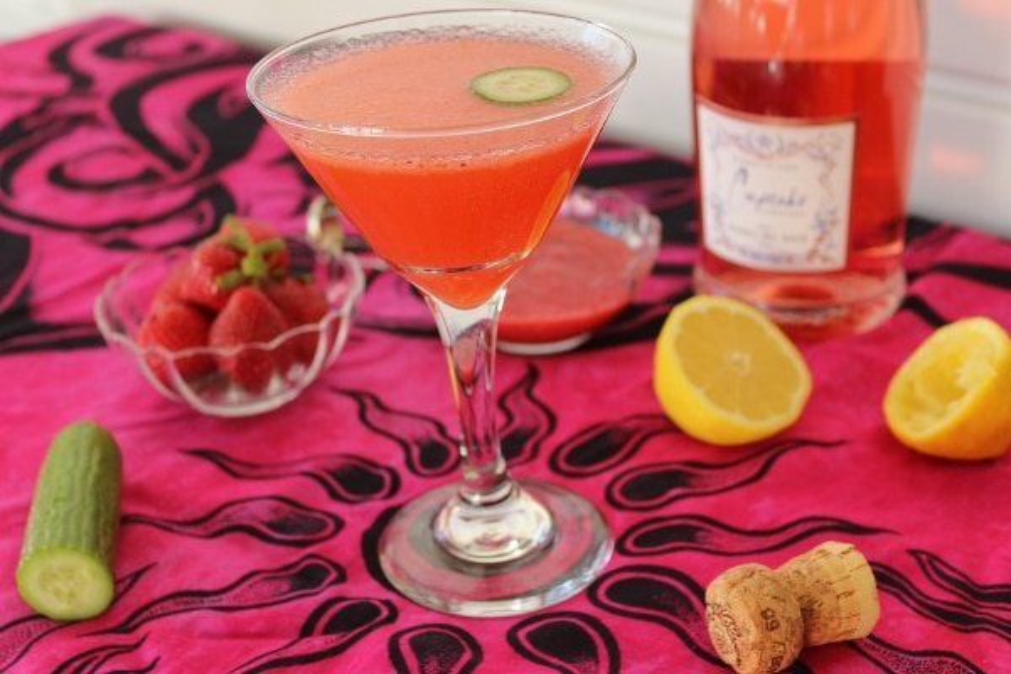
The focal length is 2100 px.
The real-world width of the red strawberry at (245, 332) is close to 2.8cm.
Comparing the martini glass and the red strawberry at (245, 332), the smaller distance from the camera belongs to the martini glass.
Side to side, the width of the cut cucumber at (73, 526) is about 2.8cm.
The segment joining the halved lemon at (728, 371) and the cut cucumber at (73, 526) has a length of 22.8cm.
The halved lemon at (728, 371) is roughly 5.6cm across.
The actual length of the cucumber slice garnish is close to 3.0cm.
